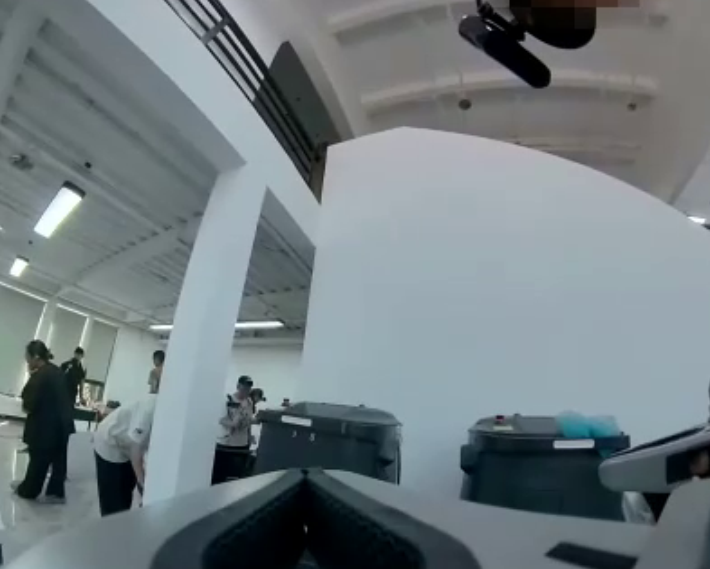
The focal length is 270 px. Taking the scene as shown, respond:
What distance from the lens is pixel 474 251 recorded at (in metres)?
1.947

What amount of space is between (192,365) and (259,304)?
10.323ft

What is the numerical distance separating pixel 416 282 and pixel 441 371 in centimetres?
63.4

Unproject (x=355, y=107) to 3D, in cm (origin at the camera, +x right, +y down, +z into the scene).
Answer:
(8.8, -299.1, 440.3)

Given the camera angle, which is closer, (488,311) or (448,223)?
(488,311)

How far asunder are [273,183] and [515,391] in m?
2.010

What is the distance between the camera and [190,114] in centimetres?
117.9

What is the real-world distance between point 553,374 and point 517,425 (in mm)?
927

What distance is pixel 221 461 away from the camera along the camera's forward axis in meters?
1.143

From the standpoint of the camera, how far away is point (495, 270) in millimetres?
1848

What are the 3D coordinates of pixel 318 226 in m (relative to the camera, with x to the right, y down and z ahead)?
(-0.312, -0.521, 2.446)

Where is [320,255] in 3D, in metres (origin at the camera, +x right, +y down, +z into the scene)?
(-0.283, -0.247, 2.312)

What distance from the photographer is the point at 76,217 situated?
2015 millimetres

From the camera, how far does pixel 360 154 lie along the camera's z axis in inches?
108.31

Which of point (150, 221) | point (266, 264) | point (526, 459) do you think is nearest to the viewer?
point (526, 459)

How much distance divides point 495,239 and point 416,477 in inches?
65.97

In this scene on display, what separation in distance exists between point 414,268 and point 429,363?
27.20 inches

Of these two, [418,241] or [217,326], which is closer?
[217,326]

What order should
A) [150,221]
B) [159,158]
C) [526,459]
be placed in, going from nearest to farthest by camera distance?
[526,459], [159,158], [150,221]

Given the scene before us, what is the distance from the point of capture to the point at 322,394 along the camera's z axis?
1.755 meters

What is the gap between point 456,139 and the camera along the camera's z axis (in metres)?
2.490

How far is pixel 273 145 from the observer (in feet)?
5.986

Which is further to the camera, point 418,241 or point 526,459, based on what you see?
point 418,241
